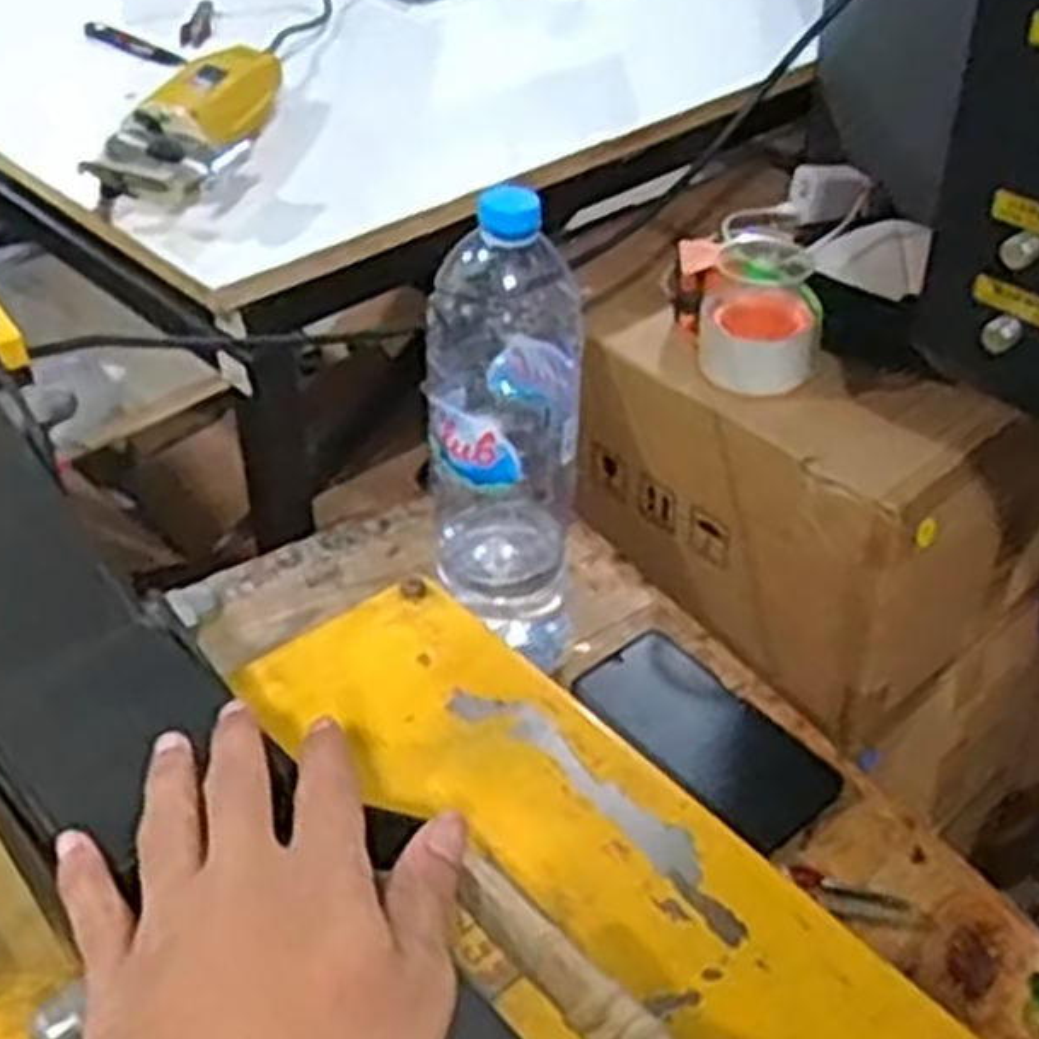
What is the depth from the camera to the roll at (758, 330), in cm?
94.6
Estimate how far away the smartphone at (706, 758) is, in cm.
80.8
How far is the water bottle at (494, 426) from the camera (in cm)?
77.1
